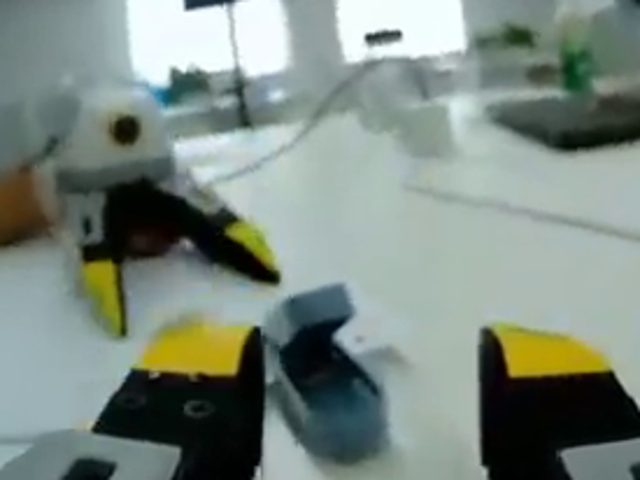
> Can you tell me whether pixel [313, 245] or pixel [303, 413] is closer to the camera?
pixel [303, 413]
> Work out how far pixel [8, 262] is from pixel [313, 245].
0.268 m
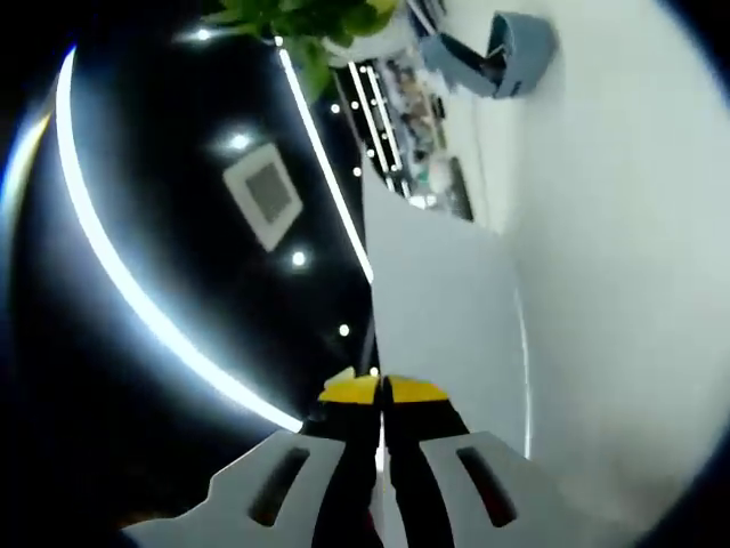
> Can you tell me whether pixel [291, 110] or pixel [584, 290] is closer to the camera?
pixel [584, 290]
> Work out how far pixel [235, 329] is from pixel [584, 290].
2.533 m
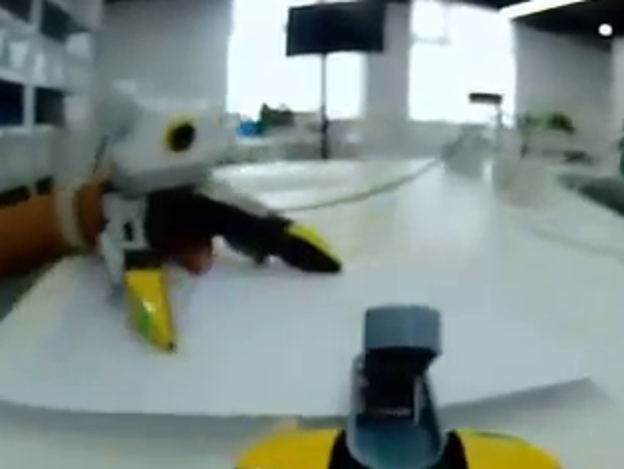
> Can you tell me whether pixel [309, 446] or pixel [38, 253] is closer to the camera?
pixel [309, 446]
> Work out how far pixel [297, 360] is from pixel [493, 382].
0.090 m
